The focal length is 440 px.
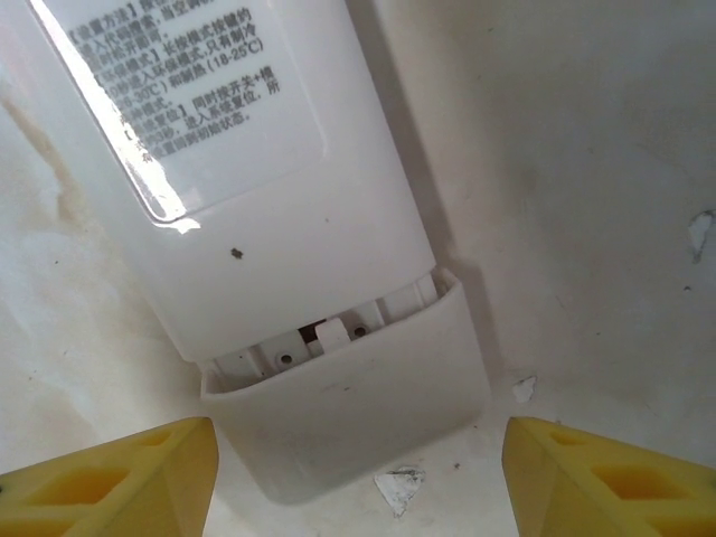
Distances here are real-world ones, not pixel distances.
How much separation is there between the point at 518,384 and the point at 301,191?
75 mm

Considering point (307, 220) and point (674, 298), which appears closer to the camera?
point (307, 220)

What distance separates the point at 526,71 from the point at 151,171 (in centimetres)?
7.2

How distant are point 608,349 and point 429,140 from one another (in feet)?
0.227

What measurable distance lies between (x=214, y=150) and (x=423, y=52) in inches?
1.73

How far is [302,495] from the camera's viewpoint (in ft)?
0.300

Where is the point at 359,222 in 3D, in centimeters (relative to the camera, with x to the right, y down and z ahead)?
(0.0, -0.9, 7.5)

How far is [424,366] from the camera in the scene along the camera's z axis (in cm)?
8.6

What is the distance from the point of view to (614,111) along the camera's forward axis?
0.293 feet

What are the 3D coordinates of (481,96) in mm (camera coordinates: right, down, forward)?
(24, -35, 86)

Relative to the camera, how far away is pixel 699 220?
9.9cm

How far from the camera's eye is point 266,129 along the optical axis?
6.9 centimetres

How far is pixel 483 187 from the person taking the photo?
0.304ft

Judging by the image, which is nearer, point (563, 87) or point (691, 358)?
point (563, 87)

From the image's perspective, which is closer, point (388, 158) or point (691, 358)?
point (388, 158)

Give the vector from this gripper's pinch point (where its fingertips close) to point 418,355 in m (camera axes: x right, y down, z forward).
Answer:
(0.011, -0.020, -0.009)

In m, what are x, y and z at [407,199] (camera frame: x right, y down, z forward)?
(0.008, -0.013, 0.076)

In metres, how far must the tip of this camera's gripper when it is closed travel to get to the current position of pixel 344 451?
0.006

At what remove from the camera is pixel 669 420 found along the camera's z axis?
11.7cm

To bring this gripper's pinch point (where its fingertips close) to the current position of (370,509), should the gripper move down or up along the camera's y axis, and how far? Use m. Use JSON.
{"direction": "down", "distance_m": 0.030}

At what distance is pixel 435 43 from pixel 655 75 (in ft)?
0.149

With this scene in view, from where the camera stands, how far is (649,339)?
10.8 centimetres

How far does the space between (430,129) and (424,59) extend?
13mm

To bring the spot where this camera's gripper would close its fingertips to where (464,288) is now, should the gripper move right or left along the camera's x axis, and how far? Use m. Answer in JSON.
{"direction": "right", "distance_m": 0.024}

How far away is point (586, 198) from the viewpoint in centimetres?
9.5
